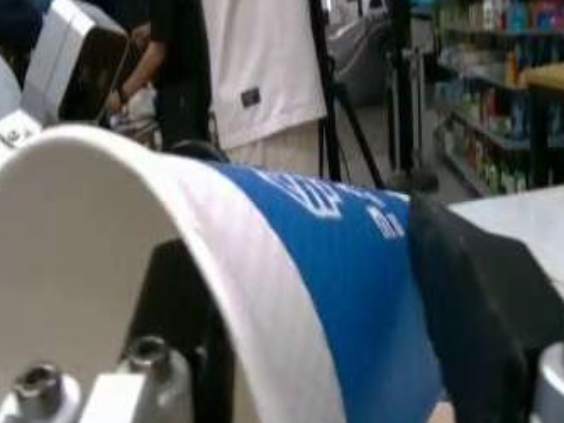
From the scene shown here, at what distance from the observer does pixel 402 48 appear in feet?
13.214

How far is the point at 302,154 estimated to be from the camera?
1.260m

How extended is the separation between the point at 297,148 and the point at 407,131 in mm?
2944

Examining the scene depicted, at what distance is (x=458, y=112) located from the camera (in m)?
3.778

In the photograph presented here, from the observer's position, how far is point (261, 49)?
1.189m

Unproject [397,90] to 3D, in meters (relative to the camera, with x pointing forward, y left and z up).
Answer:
(4.034, -0.843, 0.662)

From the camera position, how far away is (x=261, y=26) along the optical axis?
118.2cm

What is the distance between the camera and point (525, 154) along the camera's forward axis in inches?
107.20

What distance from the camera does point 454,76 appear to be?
155.62 inches

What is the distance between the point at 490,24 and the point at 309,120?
2.334m

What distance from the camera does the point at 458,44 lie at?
13.050ft

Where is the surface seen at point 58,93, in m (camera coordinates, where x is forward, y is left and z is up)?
(0.343, 0.141, 0.056)
